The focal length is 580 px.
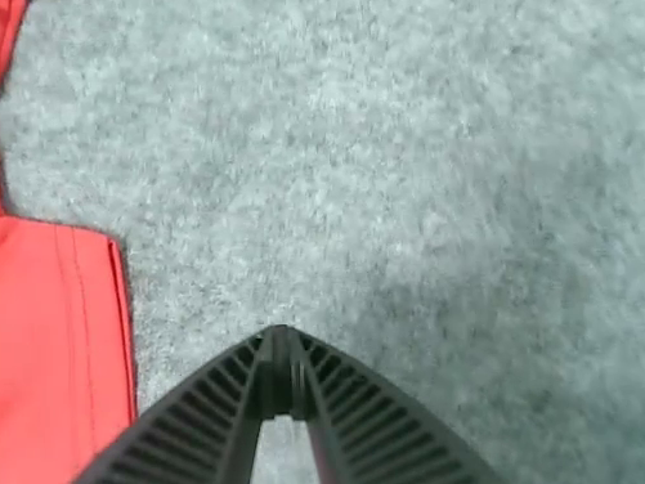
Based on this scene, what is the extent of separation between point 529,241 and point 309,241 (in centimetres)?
7.3

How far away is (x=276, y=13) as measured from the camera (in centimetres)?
21.8

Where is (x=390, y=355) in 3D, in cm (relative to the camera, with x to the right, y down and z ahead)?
(2.1, 3.6, 18.2)

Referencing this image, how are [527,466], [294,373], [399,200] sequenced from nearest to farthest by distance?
[294,373], [527,466], [399,200]

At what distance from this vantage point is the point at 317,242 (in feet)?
0.632

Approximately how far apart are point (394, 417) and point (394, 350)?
0.087 metres

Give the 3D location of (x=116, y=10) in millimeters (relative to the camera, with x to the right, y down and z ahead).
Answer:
(-77, -87, 219)

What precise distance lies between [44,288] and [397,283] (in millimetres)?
112

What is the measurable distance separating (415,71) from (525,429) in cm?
12.7

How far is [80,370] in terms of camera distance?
179 millimetres

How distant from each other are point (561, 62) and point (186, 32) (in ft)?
0.452

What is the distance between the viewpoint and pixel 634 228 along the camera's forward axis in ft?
0.634

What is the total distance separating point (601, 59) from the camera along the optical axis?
21.2cm

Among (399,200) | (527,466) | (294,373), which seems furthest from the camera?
(399,200)

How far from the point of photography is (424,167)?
200 millimetres

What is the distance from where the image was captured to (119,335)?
0.182 metres

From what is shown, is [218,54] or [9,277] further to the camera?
[218,54]

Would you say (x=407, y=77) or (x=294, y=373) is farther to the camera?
(x=407, y=77)

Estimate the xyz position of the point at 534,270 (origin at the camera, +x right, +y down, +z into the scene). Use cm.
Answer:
(6.9, 0.9, 18.9)

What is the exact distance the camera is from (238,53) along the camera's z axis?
0.698ft

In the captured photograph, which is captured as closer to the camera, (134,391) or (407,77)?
(134,391)

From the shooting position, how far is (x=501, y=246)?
0.628 feet

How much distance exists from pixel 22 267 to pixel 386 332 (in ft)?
0.387
